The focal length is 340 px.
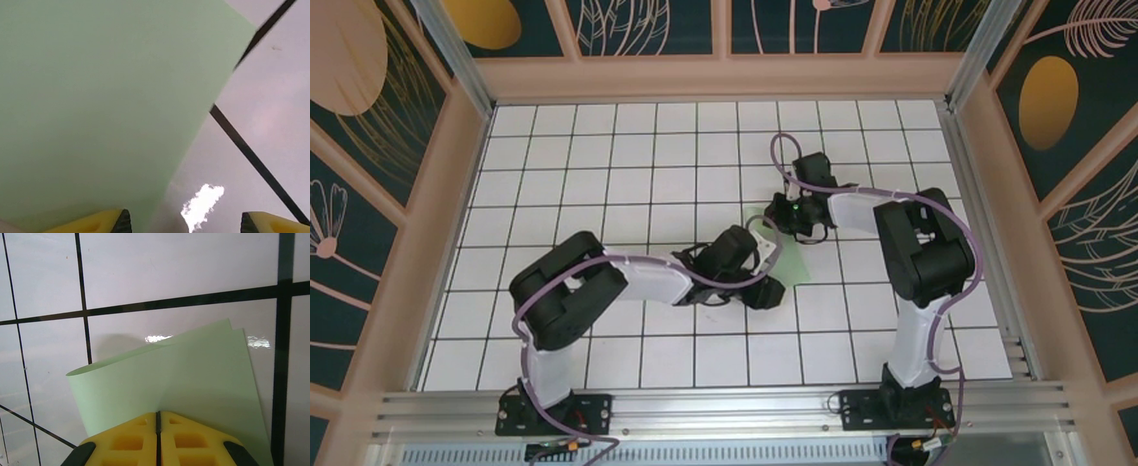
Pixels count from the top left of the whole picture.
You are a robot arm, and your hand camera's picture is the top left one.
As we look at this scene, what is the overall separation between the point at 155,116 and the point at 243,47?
0.047m

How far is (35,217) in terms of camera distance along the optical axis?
91mm

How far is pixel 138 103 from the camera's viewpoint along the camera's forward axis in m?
0.107

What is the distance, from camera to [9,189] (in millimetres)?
90

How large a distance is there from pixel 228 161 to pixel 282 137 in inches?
1.12

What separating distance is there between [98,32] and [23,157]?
0.137 ft

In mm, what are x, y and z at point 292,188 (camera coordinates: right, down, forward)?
(53, 28, 129)

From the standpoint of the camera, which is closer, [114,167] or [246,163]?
[114,167]

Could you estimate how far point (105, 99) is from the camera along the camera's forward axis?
0.103 meters

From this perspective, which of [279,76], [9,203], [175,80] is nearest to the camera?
[9,203]

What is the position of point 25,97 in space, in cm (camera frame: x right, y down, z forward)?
(-3.4, -0.5, 9.4)

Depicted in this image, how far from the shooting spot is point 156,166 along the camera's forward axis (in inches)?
4.22

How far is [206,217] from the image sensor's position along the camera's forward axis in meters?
0.112

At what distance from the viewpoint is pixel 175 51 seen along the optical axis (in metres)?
0.115

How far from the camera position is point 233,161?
4.70 inches

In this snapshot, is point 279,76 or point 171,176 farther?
point 279,76
